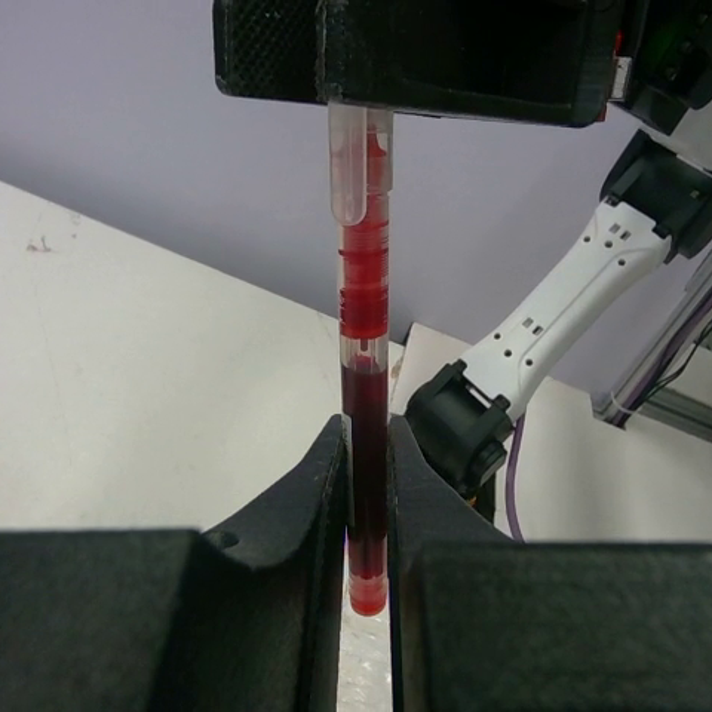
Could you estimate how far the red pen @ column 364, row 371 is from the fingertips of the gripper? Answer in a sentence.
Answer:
The red pen @ column 364, row 371 lies roughly 1.5 inches from the fingertips.
